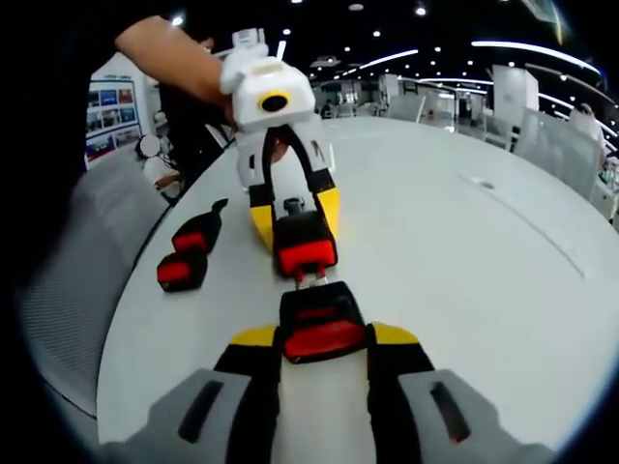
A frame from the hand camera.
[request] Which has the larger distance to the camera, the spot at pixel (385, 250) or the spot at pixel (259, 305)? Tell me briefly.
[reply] My answer is the spot at pixel (385, 250).
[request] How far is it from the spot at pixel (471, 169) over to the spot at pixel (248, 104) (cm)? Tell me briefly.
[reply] It's about 45.7 centimeters.
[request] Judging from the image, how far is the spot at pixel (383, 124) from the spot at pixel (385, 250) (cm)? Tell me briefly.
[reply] Around 107.2 centimeters.
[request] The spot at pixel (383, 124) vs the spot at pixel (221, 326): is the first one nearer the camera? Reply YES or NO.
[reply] NO.
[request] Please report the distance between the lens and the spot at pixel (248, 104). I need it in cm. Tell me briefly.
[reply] It's 13.4 centimeters away.
